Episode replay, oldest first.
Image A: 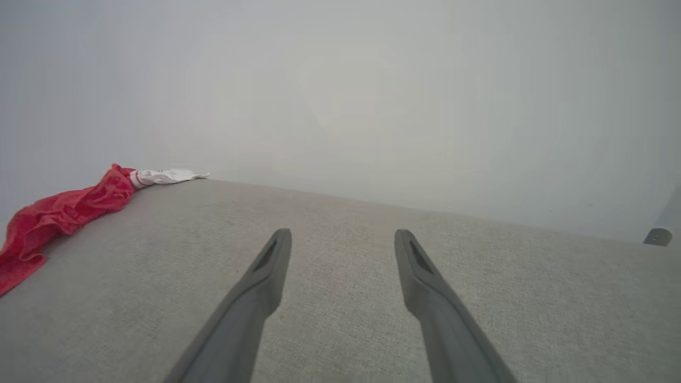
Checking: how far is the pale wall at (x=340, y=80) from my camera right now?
19.1 inches from the camera.

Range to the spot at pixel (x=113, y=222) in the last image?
It's roughly 15.1 inches from the lens.

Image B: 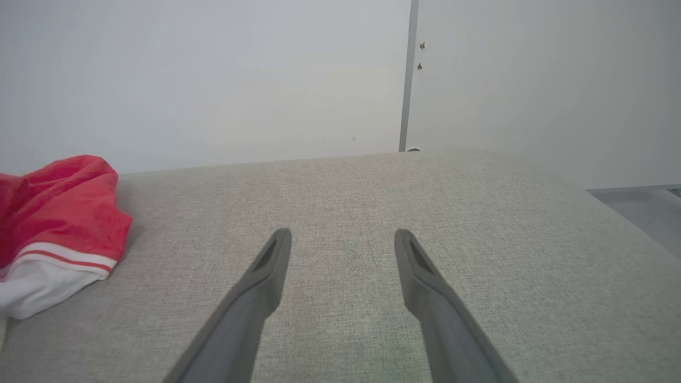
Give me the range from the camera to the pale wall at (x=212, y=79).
Estimated at 18.5 inches.

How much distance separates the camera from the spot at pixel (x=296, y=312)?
It's about 6.5 inches away.

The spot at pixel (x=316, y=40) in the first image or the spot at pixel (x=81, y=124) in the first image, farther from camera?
The spot at pixel (x=81, y=124) in the first image sits farther back.

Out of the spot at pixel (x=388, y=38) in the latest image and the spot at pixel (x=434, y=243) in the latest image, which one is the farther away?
Looks like the spot at pixel (x=388, y=38) in the latest image.

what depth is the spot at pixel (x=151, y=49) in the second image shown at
I'd estimate 17.1 inches.

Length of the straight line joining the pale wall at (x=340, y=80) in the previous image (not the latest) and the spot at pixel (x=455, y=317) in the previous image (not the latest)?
About 18.9 inches apart.

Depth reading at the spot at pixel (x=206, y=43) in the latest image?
Roughly 17.3 inches from the viewpoint.

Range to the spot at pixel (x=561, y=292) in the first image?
I'd say 8.4 inches.

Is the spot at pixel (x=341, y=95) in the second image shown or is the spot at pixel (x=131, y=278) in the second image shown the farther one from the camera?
The spot at pixel (x=341, y=95) in the second image shown, by depth.

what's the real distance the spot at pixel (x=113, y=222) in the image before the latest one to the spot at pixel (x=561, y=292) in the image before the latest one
21.4 inches

